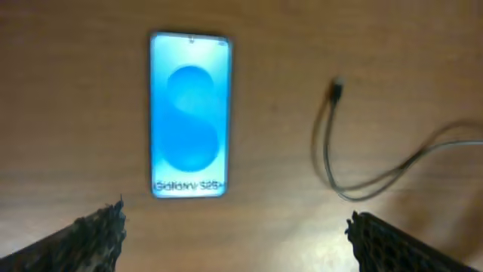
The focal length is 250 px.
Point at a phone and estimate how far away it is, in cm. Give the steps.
Location: (190, 57)
Opposite edges: (190, 34), (190, 196)
Size in the image = 196 - 34 = 162 px
Real size ~ 16.2 cm
Depth = focal length * real size / size in the image = 250 * 16.2 / 162 = 25.0 cm
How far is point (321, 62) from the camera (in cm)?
26.8
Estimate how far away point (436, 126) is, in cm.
31.3
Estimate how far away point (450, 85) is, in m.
0.31
